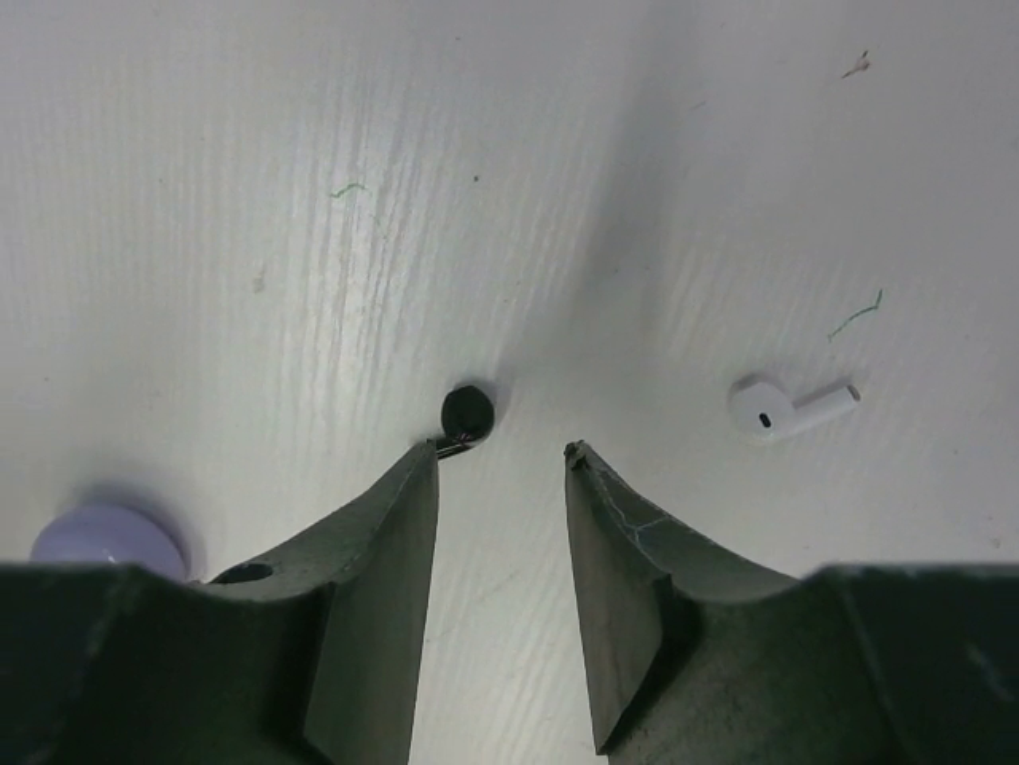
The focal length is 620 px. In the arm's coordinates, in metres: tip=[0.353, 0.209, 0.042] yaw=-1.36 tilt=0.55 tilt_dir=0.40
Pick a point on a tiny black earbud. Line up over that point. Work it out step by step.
Tiny black earbud: at (465, 411)
Going straight down, the gripper lands at: (515, 404)
Offset right in the image ~ -0.014 m
Offset up in the image ~ -0.001 m
Image right, in the arm's axes = (cos(yaw), sin(yaw)) = (cos(-1.36), sin(-1.36)) = (0.209, -0.978)
Image up, in the arm's axes = (-sin(yaw), cos(yaw)) = (0.978, 0.209)
Move = offset right * image right + offset up * image up = -0.014 * (0.209, -0.978) + (-0.001) * (0.978, 0.209) = (-0.004, 0.013) m
Goal = tip + move = (0.353, 0.209) + (-0.004, 0.013) = (0.349, 0.222) m
Distance to move = sqrt((-0.004)**2 + 0.013**2) = 0.014 m
Lined up before moving (within 0.02 m)? 0.014 < 0.02, so yes
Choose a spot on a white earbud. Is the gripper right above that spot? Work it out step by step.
White earbud: at (780, 407)
Going straight down, the gripper lands at: (515, 404)
Offset right in the image ~ 0.072 m
Offset up in the image ~ 0.006 m
Image right, in the arm's axes = (cos(yaw), sin(yaw)) = (cos(-1.36), sin(-1.36)) = (0.209, -0.978)
Image up, in the arm's axes = (-sin(yaw), cos(yaw)) = (0.978, 0.209)
Move = offset right * image right + offset up * image up = 0.072 * (0.209, -0.978) + 0.006 * (0.978, 0.209) = (0.021, -0.069) m
Goal = tip + move = (0.353, 0.209) + (0.021, -0.069) = (0.374, 0.140) m
Distance to move = sqrt(0.021**2 + (-0.069)**2) = 0.072 m
Lined up (within 0.02 m)? 0.072 >= 0.02, so no
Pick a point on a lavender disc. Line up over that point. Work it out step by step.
Lavender disc: at (104, 541)
Going straight down, the gripper lands at: (515, 404)
Offset right in the image ~ -0.127 m
Offset up in the image ~ -0.045 m
Image right, in the arm's axes = (cos(yaw), sin(yaw)) = (cos(-1.36), sin(-1.36)) = (0.209, -0.978)
Image up, in the arm's axes = (-sin(yaw), cos(yaw)) = (0.978, 0.209)
Move = offset right * image right + offset up * image up = -0.127 * (0.209, -0.978) + (-0.045) * (0.978, 0.209) = (-0.071, 0.115) m
Goal = tip + move = (0.353, 0.209) + (-0.071, 0.115) = (0.282, 0.324) m
Distance to move = sqrt((-0.071)**2 + 0.115**2) = 0.135 m
Lined up before moving (within 0.02 m)? 0.135 >= 0.02, so no
